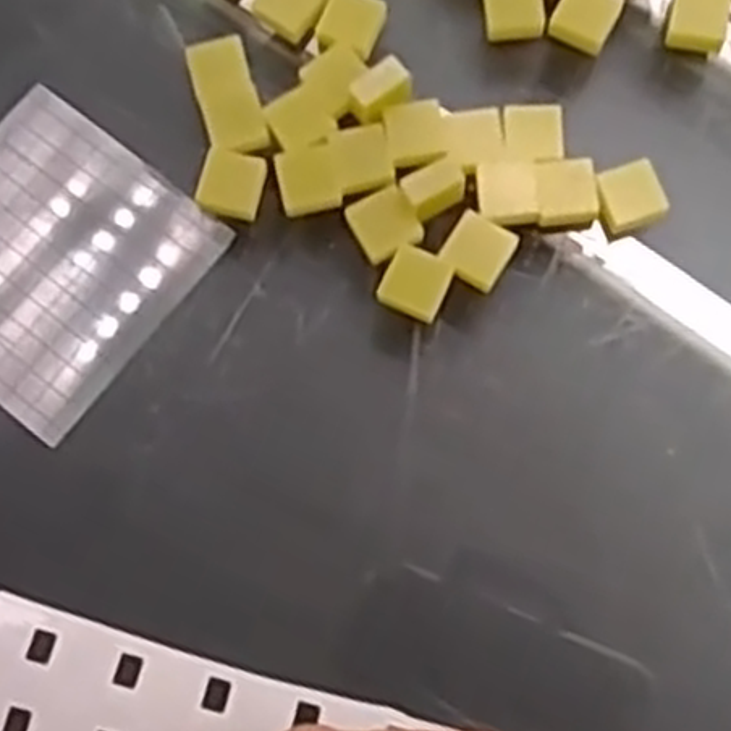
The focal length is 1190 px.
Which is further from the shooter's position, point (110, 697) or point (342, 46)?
point (342, 46)

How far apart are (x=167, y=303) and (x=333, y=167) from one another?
95.68 inches

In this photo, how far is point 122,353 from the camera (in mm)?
2643

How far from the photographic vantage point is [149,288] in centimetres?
253.7

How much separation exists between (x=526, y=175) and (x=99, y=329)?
2392 mm

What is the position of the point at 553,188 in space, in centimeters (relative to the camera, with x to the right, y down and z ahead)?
(3.3, -3.1, 20.6)

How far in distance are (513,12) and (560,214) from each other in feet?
0.130

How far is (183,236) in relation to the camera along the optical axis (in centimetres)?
251.8

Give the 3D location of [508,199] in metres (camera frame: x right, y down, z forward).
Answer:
(0.025, -0.029, 0.205)

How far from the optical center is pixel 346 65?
0.211 meters

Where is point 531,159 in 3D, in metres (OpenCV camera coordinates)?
(0.029, -0.036, 0.206)

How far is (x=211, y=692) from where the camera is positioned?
0.191m

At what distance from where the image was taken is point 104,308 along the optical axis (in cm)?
249.6

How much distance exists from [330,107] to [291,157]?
1.2 centimetres

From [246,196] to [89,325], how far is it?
7.780 ft

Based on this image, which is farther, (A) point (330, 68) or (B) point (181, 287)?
(B) point (181, 287)

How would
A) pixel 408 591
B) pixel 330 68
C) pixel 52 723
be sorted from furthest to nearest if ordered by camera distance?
pixel 408 591
pixel 330 68
pixel 52 723

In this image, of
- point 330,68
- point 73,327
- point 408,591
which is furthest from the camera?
point 73,327

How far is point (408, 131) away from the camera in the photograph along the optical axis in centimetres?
20.8

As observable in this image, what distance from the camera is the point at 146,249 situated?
2553 mm

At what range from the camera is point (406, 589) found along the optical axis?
407 millimetres
